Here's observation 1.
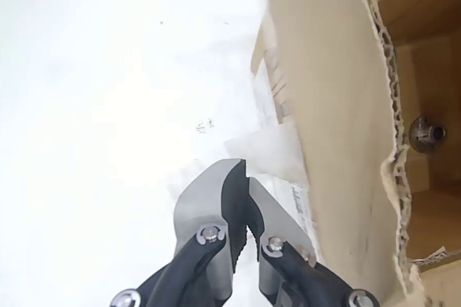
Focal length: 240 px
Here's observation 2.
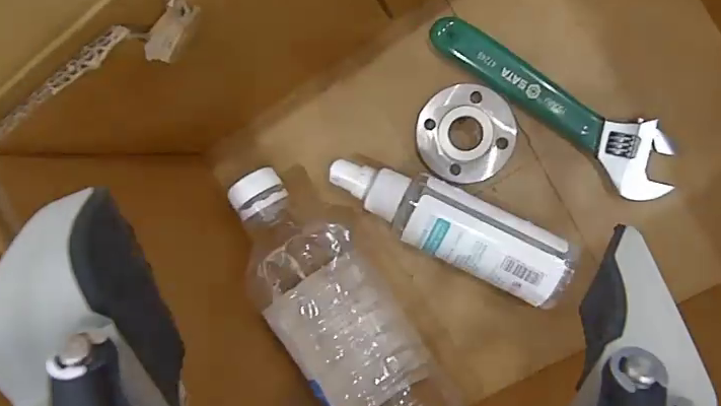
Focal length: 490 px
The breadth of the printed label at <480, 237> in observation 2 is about 0.035 m.
